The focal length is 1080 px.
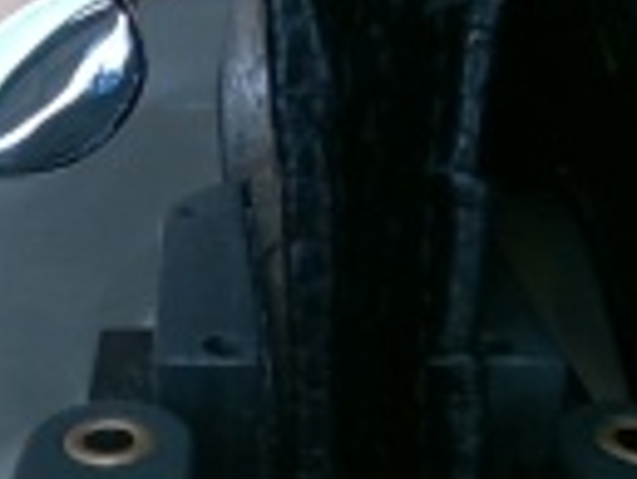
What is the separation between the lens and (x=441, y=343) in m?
0.080

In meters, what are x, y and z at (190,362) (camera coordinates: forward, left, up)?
(0.079, 0.010, -0.009)

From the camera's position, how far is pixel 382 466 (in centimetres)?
8.0

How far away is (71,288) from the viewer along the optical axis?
0.588ft

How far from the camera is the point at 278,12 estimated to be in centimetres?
8.2

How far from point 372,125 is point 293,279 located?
0.015 m

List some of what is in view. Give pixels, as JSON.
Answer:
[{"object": "black leather wallet", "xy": [481, 86]}]

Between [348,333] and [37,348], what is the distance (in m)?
0.110

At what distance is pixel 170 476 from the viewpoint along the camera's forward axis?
0.226ft

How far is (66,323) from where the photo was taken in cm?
17.9

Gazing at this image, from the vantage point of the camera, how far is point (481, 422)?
0.078 meters

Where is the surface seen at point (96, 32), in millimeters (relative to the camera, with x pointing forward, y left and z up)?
(190, 41, 38)

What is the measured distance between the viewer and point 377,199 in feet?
0.276
